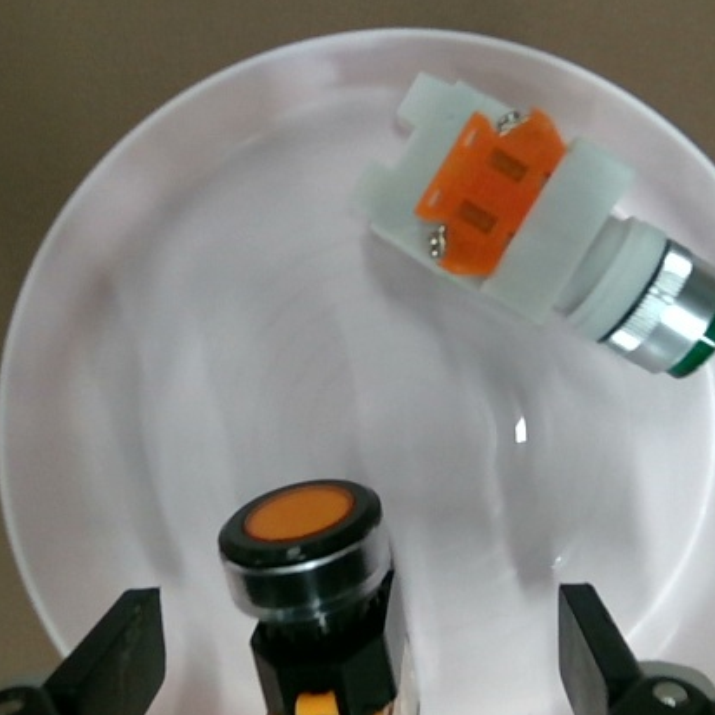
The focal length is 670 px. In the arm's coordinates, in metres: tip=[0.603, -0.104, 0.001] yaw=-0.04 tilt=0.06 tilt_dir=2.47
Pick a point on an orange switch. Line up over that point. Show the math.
Orange switch: pixel (308, 603)
Spot straight below the gripper: (360, 597)
Offset right in the picture ≈ -0.007 m
Offset up in the picture ≈ 0.015 m
Picture right, in the arm's axes = (cos(yaw), sin(yaw)) = (cos(-0.04), sin(-0.04)) = (0.999, -0.040)
Picture up, in the arm's axes = (-sin(yaw), cos(yaw)) = (0.040, 0.999)
Move = offset right × picture right + offset up × picture up = -0.007 × (0.999, -0.040) + 0.015 × (0.040, 0.999) = (-0.006, 0.015) m
Target = tip + move = (0.603, -0.104) + (-0.006, 0.015) = (0.597, -0.089) m
Distance to move = √((-0.006)² + 0.015²) = 0.016 m
Already lined up (within 0.02 m)? 0.016 < 0.02, so yes
